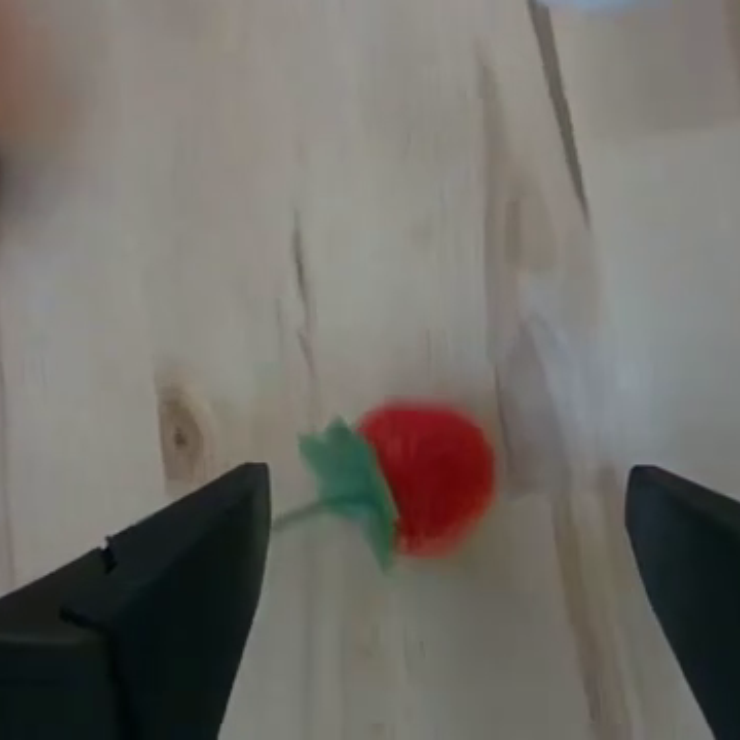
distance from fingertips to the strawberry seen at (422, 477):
0.6 cm
